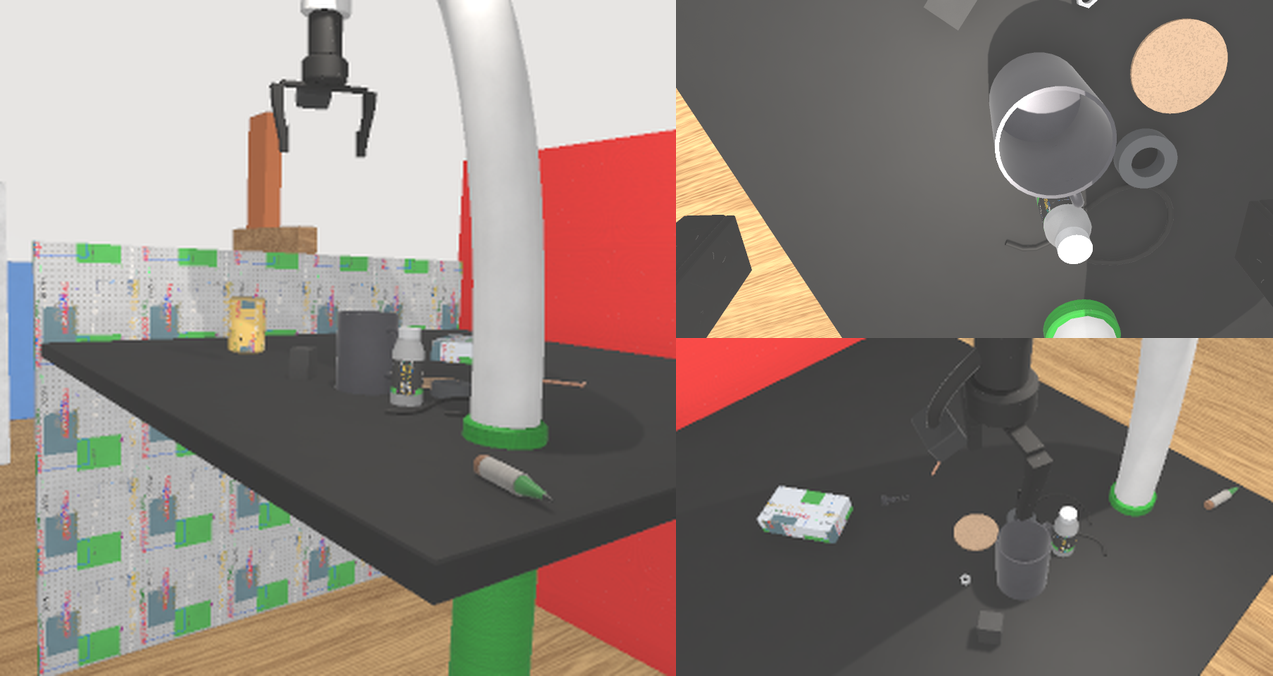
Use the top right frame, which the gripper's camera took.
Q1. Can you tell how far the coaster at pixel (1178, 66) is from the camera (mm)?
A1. roughly 433 mm

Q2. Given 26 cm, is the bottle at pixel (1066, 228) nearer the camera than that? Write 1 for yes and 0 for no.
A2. 0

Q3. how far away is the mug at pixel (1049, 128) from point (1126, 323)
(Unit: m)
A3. roughly 0.280 m

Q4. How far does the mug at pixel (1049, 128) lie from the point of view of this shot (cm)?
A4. roughly 45.9 cm

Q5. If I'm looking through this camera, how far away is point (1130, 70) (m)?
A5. roughly 0.439 m

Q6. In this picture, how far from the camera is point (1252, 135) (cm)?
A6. roughly 46.8 cm

